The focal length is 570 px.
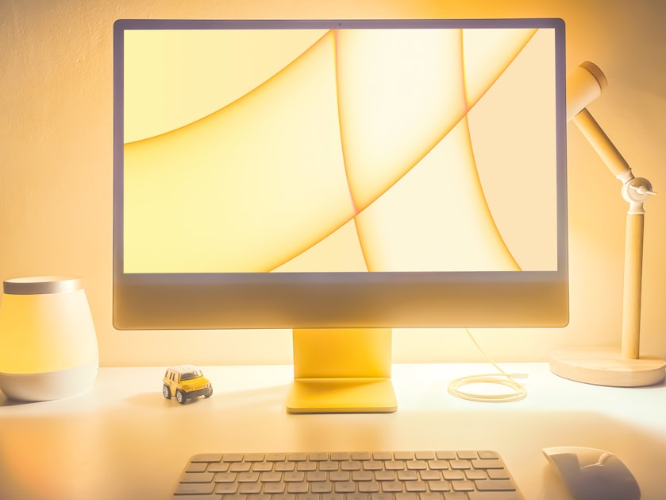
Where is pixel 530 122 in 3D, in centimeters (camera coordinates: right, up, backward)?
(28, 18, -80)

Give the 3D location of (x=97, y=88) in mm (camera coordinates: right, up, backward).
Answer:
(-435, 297, -1074)

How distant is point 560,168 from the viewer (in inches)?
31.2

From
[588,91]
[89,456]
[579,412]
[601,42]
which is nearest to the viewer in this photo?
[89,456]

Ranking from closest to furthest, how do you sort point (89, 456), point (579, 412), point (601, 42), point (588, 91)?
point (89, 456), point (579, 412), point (588, 91), point (601, 42)

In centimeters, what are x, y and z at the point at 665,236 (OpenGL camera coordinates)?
(64, 3, -107)

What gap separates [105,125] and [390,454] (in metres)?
0.82

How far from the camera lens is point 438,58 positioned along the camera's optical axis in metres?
0.80

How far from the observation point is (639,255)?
3.11 feet

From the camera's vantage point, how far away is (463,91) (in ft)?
2.61

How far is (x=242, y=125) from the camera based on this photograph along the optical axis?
2.63 ft

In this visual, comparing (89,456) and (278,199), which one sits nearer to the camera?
(89,456)

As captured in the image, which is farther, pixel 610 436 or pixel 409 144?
pixel 409 144

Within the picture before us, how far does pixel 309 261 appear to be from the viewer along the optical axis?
2.61ft

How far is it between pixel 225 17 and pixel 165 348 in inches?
24.6

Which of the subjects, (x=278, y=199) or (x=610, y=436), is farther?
(x=278, y=199)

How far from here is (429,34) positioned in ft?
2.64

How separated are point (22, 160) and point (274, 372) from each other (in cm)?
61

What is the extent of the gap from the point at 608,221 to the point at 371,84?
1.85 feet

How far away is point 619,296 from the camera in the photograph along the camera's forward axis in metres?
1.07

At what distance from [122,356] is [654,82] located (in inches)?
44.4

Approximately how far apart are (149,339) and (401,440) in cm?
60

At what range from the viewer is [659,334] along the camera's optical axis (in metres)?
1.08
